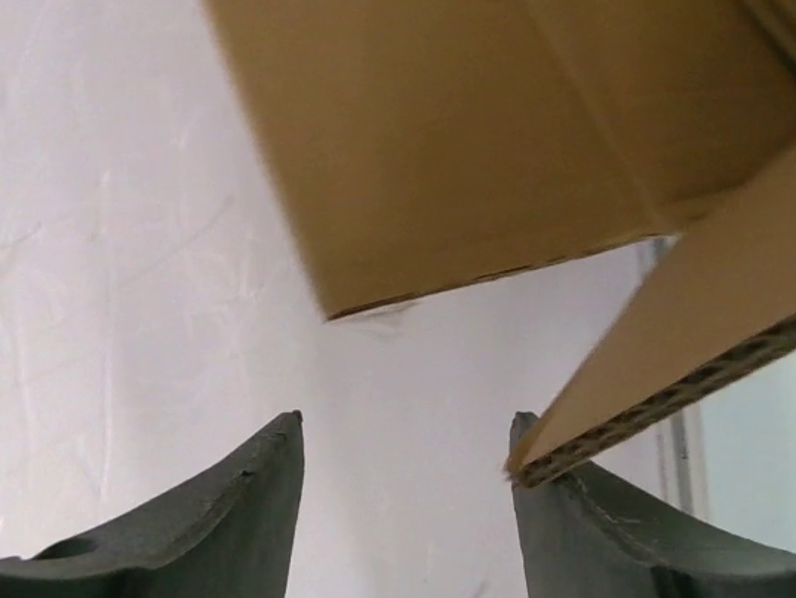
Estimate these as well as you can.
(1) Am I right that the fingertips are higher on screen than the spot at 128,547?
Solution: yes
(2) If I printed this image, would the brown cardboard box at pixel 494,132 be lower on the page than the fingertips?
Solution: no
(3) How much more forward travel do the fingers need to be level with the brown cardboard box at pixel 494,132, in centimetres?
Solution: approx. 6.3 cm
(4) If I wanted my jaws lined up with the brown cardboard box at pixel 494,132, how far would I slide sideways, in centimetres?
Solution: 2.2 cm to the right
